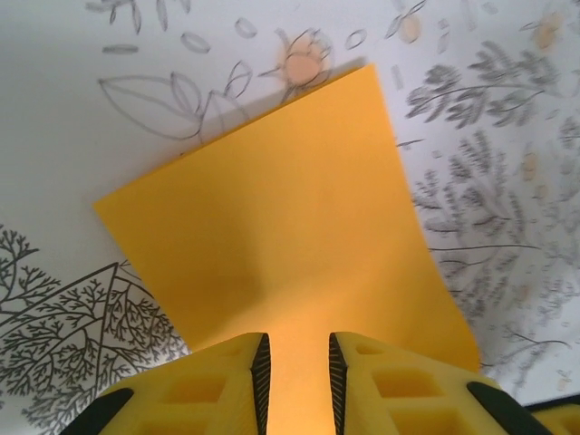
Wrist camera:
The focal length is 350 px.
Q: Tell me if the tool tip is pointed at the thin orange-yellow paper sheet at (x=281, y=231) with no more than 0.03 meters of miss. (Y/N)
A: Y
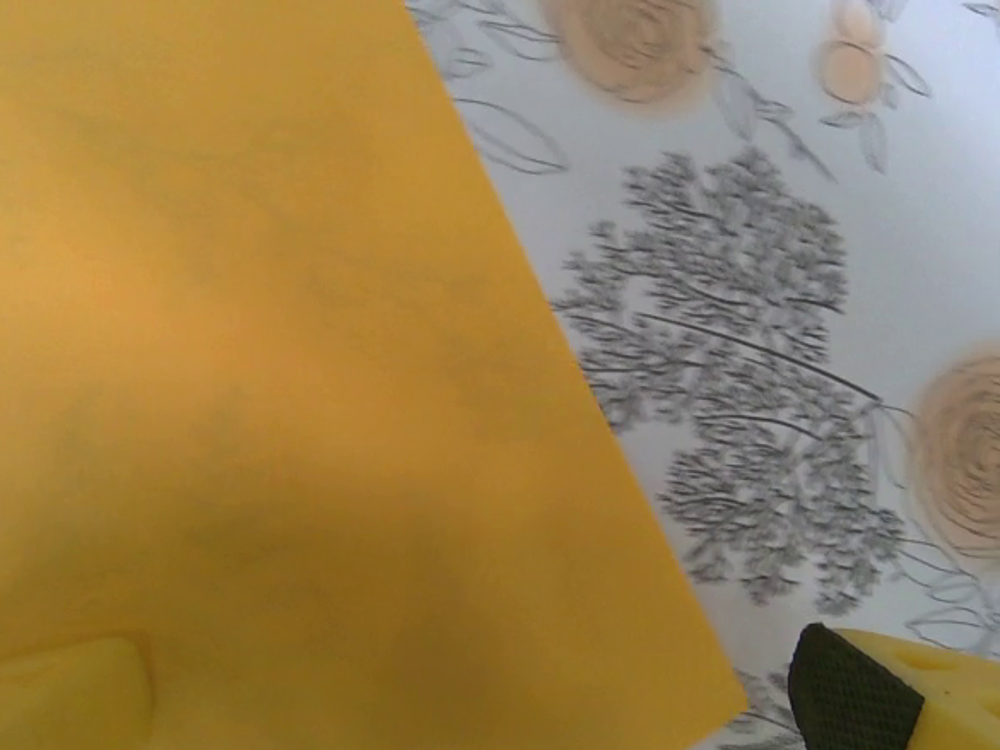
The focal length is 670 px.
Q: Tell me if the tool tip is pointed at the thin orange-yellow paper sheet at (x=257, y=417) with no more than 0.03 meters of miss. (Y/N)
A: N
